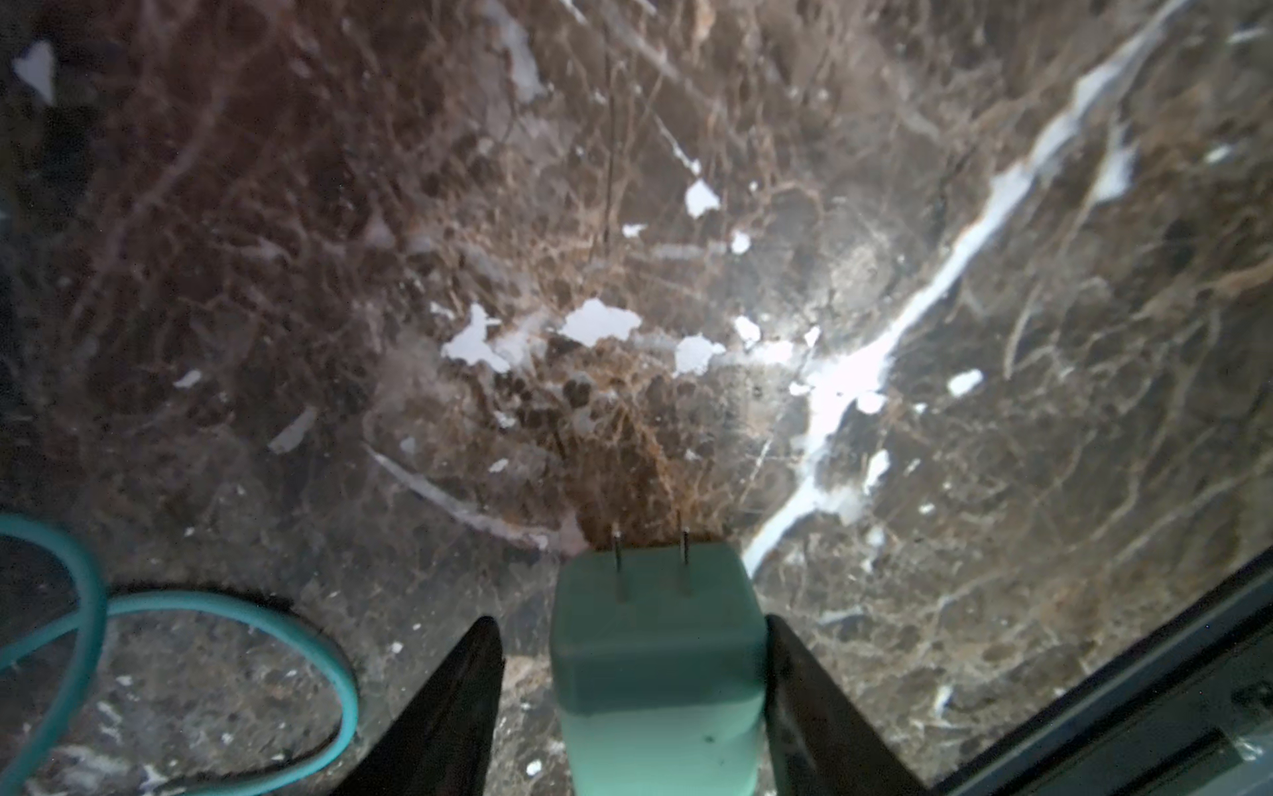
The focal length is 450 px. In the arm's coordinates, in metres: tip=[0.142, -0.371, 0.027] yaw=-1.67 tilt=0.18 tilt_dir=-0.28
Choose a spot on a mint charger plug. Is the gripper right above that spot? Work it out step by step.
Mint charger plug: at (655, 674)
Where the gripper would land: (625, 638)
Offset right in the image ~ 0.006 m
Offset up in the image ~ 0.005 m (as if seen from straight overhead; perspective puts the point's pixel below the landing spot)
Image right, in the arm's axes = (cos(yaw), sin(yaw)) = (cos(-1.67), sin(-1.67)) = (-0.099, -0.995)
Image up, in the arm's axes = (-sin(yaw), cos(yaw)) = (0.995, -0.099)
Move = offset right * image right + offset up * image up = 0.006 * (-0.099, -0.995) + 0.005 * (0.995, -0.099) = (0.004, -0.006) m
New position = tip + move = (0.142, -0.371) + (0.004, -0.006) = (0.146, -0.377) m
Length of the move = sqrt(0.004**2 + (-0.006)**2) = 0.007 m
Lined up (within 0.02 m)? 0.007 < 0.02, so yes
